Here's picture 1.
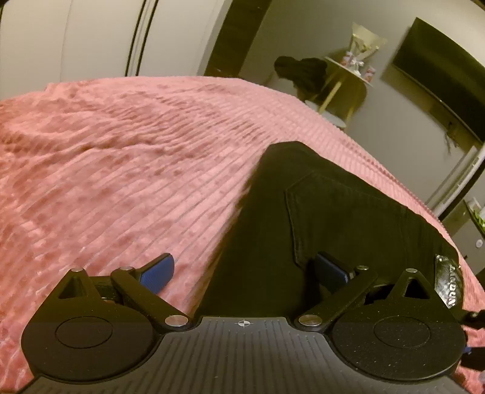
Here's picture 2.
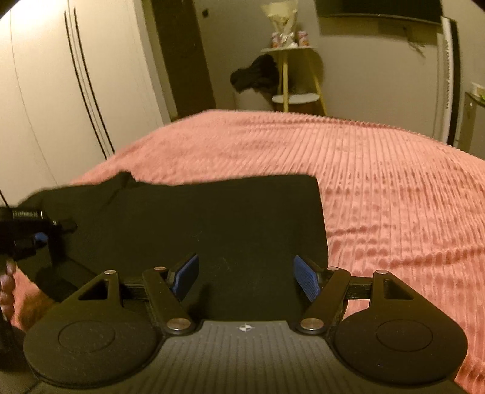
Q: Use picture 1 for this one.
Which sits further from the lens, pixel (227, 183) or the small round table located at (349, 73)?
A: the small round table located at (349, 73)
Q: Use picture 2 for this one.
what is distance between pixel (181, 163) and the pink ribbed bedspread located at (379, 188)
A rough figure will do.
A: 36 cm
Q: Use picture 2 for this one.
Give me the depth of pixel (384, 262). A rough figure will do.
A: 18 cm
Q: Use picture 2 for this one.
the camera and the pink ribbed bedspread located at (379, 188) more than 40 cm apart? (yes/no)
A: no
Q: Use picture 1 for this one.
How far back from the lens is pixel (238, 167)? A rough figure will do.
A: 30 cm
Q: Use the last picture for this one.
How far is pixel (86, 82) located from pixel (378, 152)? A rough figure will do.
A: 151 cm
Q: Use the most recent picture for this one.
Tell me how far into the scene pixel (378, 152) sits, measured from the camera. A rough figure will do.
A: 35 cm
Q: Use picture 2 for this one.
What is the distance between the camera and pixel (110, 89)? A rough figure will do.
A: 113 cm
